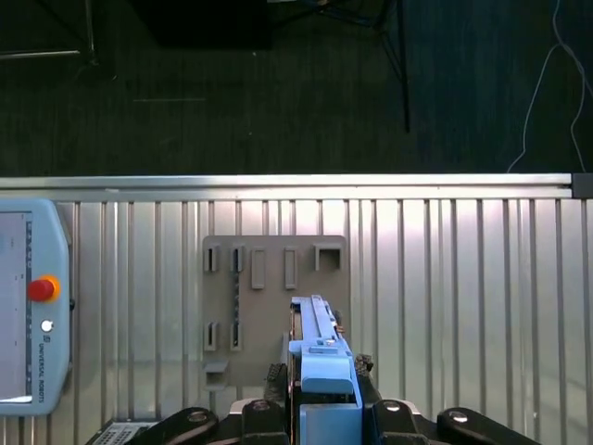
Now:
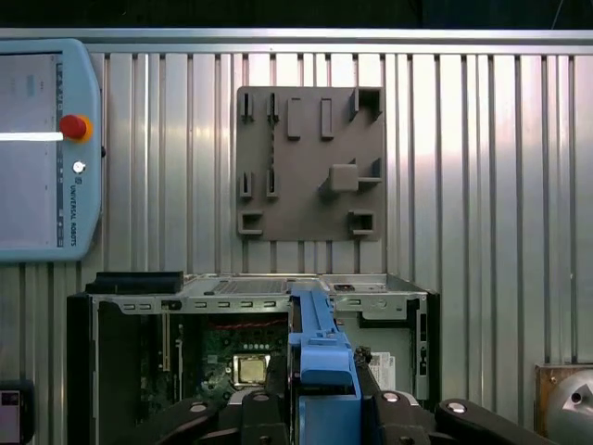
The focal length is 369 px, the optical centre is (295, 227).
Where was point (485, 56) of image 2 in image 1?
[447, 200]
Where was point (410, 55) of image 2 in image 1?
[373, 200]
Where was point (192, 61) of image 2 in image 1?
[159, 208]
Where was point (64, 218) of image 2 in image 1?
[32, 374]
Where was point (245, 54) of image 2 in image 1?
[211, 201]
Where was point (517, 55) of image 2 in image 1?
[479, 199]
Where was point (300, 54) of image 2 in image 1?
[265, 201]
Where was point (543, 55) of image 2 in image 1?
[504, 199]
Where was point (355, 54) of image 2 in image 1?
[319, 200]
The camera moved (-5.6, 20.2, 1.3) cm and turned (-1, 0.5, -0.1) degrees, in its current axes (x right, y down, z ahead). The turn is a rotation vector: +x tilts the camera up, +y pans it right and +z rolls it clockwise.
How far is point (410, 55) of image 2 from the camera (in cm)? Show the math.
Match in image 1: (373, 200)
Lens distortion: small
With the camera's turn undone = (373, 200) rotated by (1, -0.5, 0.1) degrees = (370, 194)
Disparity in y = 194 − 55 = 139 px
Pixels from centre = 194 − 227 = -33 px
Depth = (focal length × move down − pixels from centre × move ahead) / disparity = (369 × 20.2 − (-33) × 1.3) / 139 = (7453.8 − (-42.9)) / 139 = 7496.7 / 139 = 53.9 cm
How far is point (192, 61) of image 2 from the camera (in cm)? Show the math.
Match in image 1: (159, 208)
Lens distortion: small
With the camera's turn undone = (159, 208) rotated by (1, -0.5, 0.1) degrees = (155, 201)
Disparity in y = 201 − 61 = 140 px
Pixels from centre = 201 − 227 = -26 px
Depth = (focal length × move down − pixels from centre × move ahead) / disparity = (369 × 20.2 − (-26) × 1.3) / 140 = (7453.8 − (-33.8)) / 140 = 7487.6 / 140 = 53.5 cm
